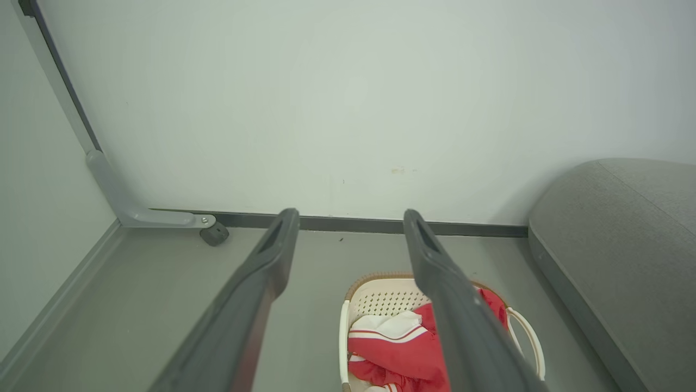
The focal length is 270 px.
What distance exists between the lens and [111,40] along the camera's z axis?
0.421m

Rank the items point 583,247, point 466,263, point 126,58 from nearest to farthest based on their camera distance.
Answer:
1. point 126,58
2. point 583,247
3. point 466,263

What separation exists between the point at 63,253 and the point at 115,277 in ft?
0.418

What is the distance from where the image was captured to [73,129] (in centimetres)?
45.8

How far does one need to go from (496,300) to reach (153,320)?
647mm

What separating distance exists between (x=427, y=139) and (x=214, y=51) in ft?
1.463

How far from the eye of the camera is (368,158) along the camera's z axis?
23.87 inches

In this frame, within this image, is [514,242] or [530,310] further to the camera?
[514,242]

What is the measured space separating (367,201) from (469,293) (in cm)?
61.3

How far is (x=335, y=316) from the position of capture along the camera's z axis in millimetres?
561

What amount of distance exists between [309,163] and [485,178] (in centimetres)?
43.8

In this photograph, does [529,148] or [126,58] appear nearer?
[126,58]

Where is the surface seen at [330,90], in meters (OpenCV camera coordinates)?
(-0.038, -0.227, 0.504)

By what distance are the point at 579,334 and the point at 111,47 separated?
1117mm

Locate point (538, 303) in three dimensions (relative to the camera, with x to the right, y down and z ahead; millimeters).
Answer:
(465, 237, 637)

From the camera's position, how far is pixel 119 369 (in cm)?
43.6

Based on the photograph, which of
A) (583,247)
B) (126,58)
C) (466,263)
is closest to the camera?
(126,58)

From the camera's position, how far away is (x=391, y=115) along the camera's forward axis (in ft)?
1.777

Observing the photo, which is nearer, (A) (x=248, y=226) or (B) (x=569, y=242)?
(B) (x=569, y=242)

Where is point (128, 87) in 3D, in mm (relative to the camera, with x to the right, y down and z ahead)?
(-418, -228, 474)

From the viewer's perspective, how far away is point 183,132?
538 mm

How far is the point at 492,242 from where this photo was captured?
30.46 inches

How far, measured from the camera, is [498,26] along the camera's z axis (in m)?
0.447
